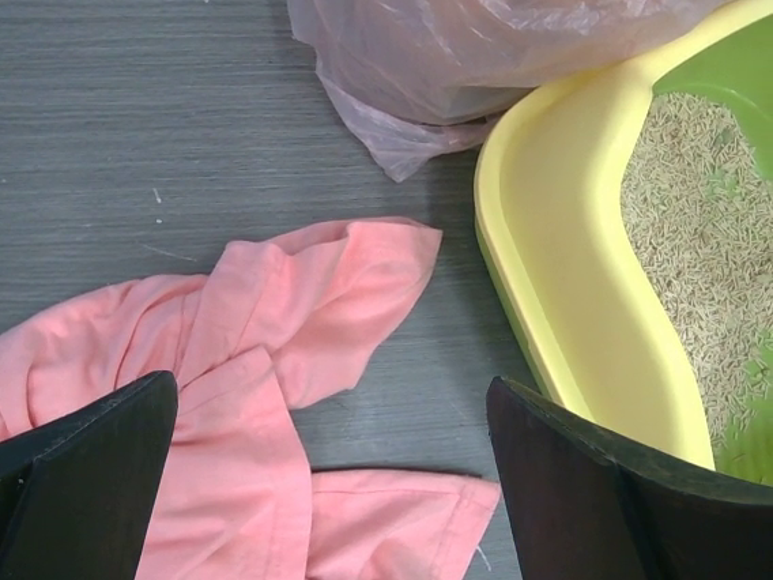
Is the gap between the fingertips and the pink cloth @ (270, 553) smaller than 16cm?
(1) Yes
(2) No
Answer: (2)
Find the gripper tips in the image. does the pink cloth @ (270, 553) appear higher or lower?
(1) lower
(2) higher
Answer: (1)
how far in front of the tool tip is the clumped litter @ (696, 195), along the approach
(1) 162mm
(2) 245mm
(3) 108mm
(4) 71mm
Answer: (2)
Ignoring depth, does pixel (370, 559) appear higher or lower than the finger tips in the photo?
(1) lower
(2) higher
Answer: (1)
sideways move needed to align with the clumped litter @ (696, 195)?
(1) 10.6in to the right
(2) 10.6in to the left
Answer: (1)
